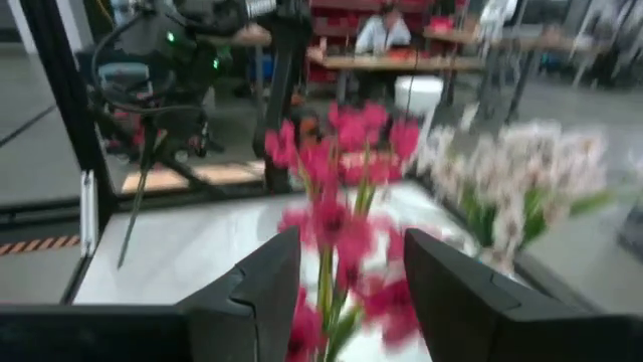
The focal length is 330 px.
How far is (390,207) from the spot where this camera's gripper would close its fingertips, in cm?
66.1

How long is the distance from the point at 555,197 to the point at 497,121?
3.991 m

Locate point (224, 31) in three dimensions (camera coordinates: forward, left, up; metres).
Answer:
(0.466, 0.143, 0.218)

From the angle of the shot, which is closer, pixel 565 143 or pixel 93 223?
pixel 565 143

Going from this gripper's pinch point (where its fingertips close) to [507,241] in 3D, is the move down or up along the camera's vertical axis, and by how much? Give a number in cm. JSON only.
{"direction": "down", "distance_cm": 3.0}

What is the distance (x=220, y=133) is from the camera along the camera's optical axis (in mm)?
3096

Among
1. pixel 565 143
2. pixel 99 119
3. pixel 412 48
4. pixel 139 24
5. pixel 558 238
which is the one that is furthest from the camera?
pixel 412 48

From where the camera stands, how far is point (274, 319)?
7.1cm

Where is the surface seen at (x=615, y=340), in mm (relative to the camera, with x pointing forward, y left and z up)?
(37, -34, -18)

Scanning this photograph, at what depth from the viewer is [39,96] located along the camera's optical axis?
373.7 cm

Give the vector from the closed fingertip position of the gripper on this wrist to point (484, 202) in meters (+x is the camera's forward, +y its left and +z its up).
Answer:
(0.215, -0.152, -0.002)

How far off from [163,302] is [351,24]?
3.751m

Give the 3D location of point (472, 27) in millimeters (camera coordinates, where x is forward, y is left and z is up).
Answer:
(3673, -1704, 1769)

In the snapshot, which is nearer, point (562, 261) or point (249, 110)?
point (562, 261)

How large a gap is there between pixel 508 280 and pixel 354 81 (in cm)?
341.6

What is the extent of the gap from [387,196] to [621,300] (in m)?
1.812

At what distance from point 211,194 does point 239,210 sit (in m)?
0.075

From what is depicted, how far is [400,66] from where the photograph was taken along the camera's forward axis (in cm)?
303.8

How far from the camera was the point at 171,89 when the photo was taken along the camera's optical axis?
1.441 feet

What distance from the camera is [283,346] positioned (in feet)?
0.270

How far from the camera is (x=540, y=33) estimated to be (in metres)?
3.401

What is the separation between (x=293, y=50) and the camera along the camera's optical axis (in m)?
0.645

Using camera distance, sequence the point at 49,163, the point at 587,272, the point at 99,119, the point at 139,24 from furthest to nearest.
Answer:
the point at 49,163 → the point at 587,272 → the point at 99,119 → the point at 139,24

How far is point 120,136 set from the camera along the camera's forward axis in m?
0.598

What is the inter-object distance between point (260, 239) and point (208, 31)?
37.0 cm

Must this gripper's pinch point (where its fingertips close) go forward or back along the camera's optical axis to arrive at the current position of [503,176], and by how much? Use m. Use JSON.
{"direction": "forward", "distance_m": 0.203}
